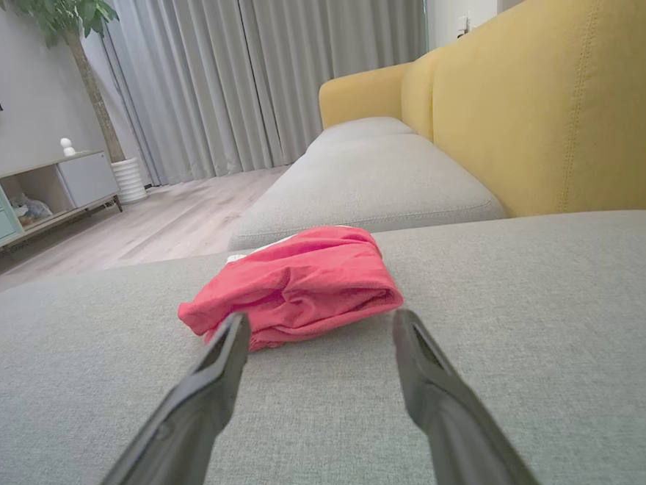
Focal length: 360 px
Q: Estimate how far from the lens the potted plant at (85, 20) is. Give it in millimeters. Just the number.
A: 2630
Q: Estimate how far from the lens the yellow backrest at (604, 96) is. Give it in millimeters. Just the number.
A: 492
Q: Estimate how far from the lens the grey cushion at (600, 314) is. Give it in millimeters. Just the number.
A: 258
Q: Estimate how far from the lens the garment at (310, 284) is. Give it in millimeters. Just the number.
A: 246
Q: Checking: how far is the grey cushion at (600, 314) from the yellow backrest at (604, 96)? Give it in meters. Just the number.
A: 0.425
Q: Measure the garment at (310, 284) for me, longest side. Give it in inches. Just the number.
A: 6.1
